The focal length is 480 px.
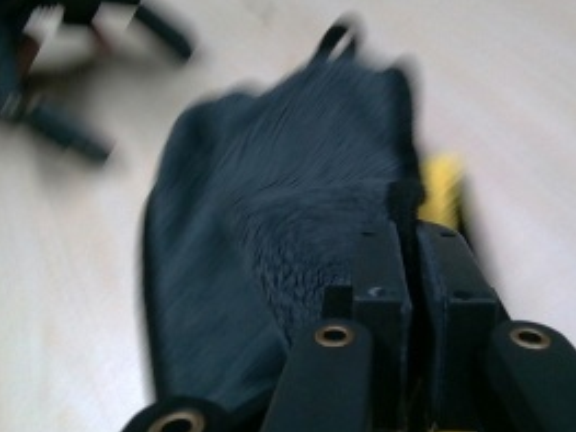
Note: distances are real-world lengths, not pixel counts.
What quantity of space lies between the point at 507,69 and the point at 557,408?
25.8 cm

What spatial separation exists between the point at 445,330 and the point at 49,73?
35.5 cm

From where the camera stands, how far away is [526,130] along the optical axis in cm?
23.3

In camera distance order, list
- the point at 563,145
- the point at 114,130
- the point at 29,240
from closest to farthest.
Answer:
the point at 563,145
the point at 29,240
the point at 114,130

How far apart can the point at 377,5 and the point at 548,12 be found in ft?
0.372

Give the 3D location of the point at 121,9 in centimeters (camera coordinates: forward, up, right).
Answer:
(30.9, 12.6, -10.0)

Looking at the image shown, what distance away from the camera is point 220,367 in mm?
189

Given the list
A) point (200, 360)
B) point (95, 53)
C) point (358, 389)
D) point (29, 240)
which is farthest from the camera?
point (95, 53)

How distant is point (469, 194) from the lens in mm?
217

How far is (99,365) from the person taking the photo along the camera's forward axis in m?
0.206

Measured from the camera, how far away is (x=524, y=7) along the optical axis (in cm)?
29.6

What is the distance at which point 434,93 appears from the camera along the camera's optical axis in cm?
26.3

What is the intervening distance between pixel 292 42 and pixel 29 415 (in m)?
0.250

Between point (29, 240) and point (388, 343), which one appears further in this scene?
point (29, 240)

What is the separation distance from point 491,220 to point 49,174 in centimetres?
24.0

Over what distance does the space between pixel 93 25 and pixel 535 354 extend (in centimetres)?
33.1

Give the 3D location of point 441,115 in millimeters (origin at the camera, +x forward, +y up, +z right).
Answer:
(252, 55, 84)

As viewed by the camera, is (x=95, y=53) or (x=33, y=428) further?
(x=95, y=53)

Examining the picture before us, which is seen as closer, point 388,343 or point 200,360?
point 388,343

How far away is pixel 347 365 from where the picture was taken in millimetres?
63

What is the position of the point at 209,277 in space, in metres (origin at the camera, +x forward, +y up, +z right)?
(0.212, -0.027, -0.033)

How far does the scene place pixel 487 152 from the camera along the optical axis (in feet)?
0.755

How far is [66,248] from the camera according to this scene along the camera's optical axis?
250 mm
